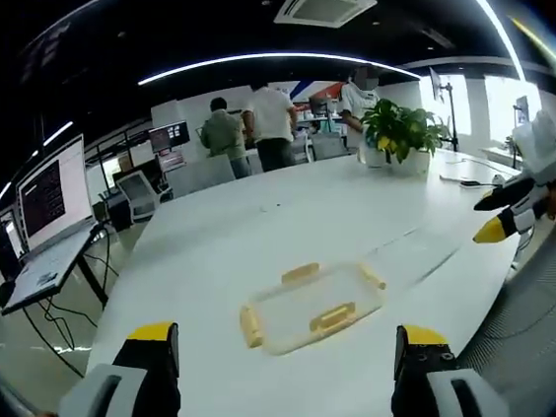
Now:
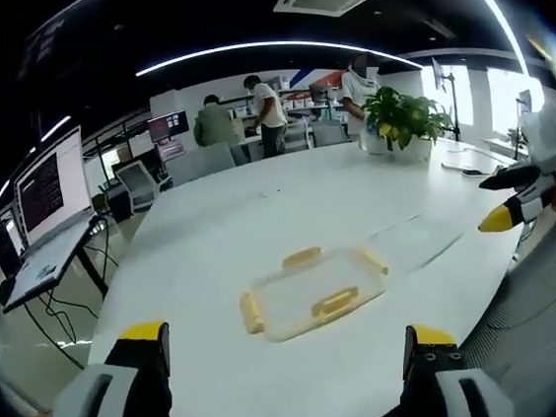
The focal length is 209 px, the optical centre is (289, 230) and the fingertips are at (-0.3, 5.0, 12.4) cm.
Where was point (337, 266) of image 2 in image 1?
[335, 282]
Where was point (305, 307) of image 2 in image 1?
[303, 321]
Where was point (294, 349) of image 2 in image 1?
[292, 362]
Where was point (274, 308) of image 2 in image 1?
[273, 322]
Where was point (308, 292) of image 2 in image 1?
[306, 307]
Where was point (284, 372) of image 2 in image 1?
[282, 384]
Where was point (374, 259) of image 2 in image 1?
[371, 275]
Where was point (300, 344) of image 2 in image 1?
[298, 357]
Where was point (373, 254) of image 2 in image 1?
[371, 270]
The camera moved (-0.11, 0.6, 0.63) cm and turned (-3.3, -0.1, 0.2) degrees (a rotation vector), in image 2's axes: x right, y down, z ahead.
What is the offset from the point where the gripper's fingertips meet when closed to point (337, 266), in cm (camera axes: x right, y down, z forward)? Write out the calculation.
Match in image 1: (335, 282)
Lens distortion: small
Corrected for the turn = (335, 282) rotated by (3.3, 0.1, -0.2) degrees = (335, 269)
Parallax in y = 269 − 266 = 3 px, too small to triangulate
Depth ≈ 30.8 cm
Right of the camera ≈ 7.2 cm
Down from the camera ≈ 5.5 cm
From the fingertips = (right, down, depth) − fingertips = (7.2, 5.5, 30.8) − (-0.3, 5.0, 12.4) = (7.5, 0.5, 18.4) cm
Between the fingers? no
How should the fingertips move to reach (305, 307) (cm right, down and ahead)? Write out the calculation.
Match in image 1: (303, 321)
Lens distortion: small
Corrected for the turn = (303, 321) rotated by (3.3, 0.1, -0.2) degrees = (303, 307)
Parallax in x = 303 − 305 = -2 px, too small to triangulate
Depth ≈ 25.3 cm
Right of the camera ≈ 1.9 cm
Down from the camera ≈ 9.7 cm
From the fingertips = (right, down, depth) − fingertips = (1.9, 9.7, 25.3) − (-0.3, 5.0, 12.4) = (2.2, 4.7, 12.9) cm
Between the fingers? no
